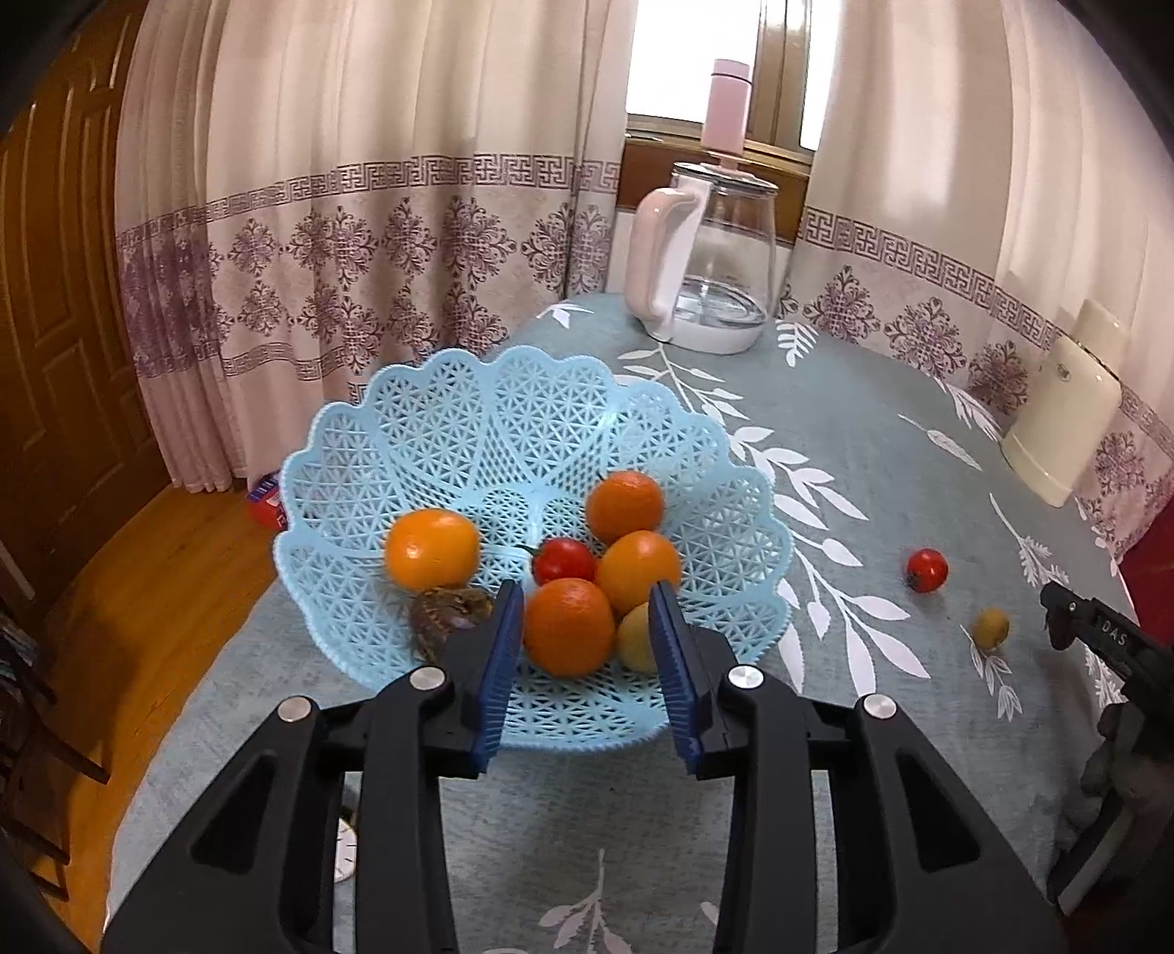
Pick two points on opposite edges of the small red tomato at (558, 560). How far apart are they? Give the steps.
Physical span ≈ 2.7 cm
Endpoints: (531, 562), (595, 558)
Span in the image = √((595 - 531)² + (562 - 558)²) = 64 px
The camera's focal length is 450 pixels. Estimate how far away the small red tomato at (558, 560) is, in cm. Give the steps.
Distance from the camera = focal length × physical span / span in the image = 450 × 2.7 / 64 = 19.0 cm
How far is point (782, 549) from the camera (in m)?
0.182
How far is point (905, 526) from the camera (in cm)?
26.5
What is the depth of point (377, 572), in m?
0.175
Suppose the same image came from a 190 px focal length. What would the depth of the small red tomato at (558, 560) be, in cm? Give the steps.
Distance from the camera = focal length × physical span / span in the image = 190 × 2.7 / 64 = 8.0 cm
